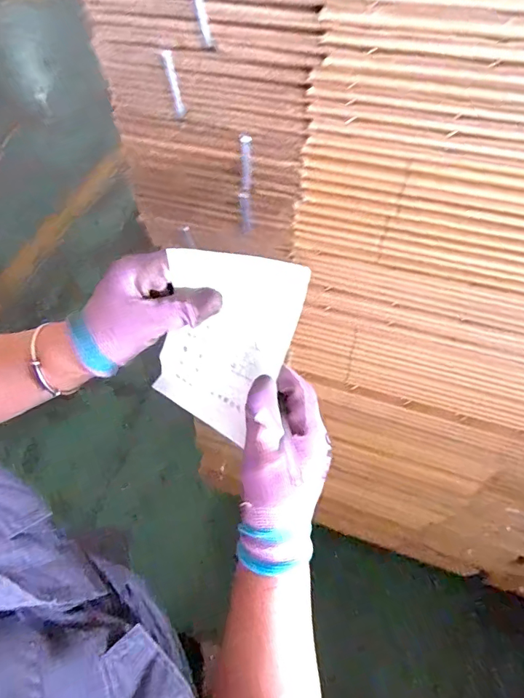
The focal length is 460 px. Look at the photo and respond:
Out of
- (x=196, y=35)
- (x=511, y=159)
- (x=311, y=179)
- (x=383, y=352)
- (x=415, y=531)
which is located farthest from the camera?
(x=415, y=531)

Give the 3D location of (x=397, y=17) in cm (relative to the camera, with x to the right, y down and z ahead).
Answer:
(8.2, -20.5, 28.2)

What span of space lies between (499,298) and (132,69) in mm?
400

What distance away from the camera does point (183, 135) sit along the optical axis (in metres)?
0.399

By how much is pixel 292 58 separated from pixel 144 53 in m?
0.118

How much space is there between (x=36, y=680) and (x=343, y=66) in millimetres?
397

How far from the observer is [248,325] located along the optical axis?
1.117 ft

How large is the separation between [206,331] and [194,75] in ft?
0.660

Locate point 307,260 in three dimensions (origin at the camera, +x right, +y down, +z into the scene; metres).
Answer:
(0.047, -0.095, 0.488)

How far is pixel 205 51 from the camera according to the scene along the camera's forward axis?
0.326 metres

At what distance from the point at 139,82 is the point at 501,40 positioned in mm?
263

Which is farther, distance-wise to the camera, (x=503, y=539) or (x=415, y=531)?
(x=415, y=531)

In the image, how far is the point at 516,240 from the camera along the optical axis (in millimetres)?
408

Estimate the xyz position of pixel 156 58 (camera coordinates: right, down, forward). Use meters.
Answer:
(-0.083, -0.227, 0.343)

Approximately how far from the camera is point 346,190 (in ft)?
1.316

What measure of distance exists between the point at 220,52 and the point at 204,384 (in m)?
0.248

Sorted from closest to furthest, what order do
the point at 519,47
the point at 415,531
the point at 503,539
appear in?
the point at 519,47, the point at 503,539, the point at 415,531

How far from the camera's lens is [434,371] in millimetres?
598

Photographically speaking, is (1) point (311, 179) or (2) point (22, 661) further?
(1) point (311, 179)

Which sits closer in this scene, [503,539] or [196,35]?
[196,35]

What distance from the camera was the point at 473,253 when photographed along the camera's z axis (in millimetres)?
430

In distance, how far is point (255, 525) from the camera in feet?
1.078

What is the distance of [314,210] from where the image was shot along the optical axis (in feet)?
1.402
